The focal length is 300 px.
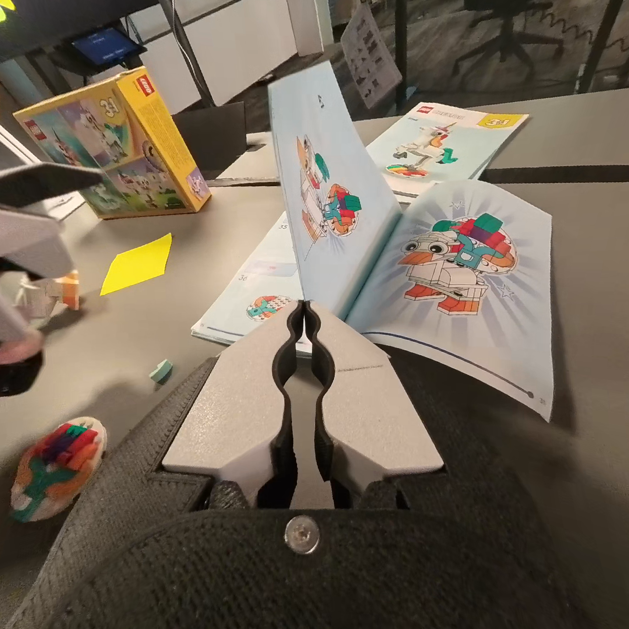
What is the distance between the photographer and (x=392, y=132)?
1.201 ft

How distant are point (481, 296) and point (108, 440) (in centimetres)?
25.8

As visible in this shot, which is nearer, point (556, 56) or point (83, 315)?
point (83, 315)

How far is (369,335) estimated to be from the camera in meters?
0.18

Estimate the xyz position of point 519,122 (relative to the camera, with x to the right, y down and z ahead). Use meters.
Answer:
(0.212, -0.198, 0.326)

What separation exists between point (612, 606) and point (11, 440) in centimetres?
35.2

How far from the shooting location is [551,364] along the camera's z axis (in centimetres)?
15.4

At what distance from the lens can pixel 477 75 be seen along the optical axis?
7.556 feet

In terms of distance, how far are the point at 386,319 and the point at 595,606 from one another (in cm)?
13.9

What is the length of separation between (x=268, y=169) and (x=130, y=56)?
153.1cm

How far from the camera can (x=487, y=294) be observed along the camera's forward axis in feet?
0.59

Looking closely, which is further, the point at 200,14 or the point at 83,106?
the point at 200,14

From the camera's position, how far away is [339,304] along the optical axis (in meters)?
0.19

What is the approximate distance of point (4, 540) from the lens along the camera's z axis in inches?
6.45

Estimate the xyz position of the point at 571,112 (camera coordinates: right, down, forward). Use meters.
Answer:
(0.259, -0.201, 0.319)

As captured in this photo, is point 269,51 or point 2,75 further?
point 269,51

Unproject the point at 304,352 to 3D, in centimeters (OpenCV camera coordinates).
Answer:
(-0.6, 2.5, 18.8)

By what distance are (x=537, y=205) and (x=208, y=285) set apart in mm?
282

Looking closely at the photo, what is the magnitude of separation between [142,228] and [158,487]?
0.42 m

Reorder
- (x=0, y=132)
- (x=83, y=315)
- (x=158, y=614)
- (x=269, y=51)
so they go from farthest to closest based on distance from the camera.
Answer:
(x=269, y=51) → (x=0, y=132) → (x=83, y=315) → (x=158, y=614)

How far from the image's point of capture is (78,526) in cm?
5.1

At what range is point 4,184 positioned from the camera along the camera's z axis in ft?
0.48

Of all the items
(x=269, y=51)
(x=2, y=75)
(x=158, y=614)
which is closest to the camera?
(x=158, y=614)
